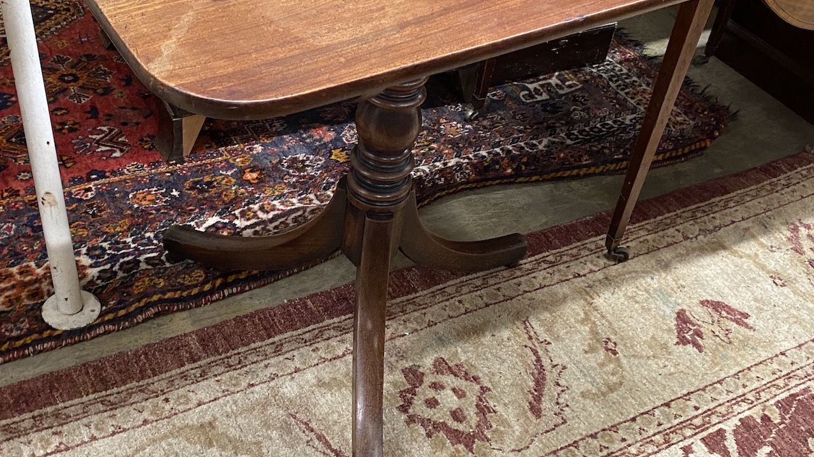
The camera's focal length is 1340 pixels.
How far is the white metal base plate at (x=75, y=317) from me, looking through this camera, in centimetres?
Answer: about 192.6 centimetres
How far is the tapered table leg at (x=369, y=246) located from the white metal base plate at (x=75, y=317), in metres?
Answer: about 0.449 metres
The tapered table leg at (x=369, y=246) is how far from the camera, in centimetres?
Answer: about 181.8 centimetres
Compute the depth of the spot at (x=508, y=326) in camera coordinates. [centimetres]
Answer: about 200.9 centimetres
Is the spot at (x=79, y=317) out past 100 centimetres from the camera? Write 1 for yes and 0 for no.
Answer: 1
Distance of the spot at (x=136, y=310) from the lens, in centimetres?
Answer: about 195.0 centimetres
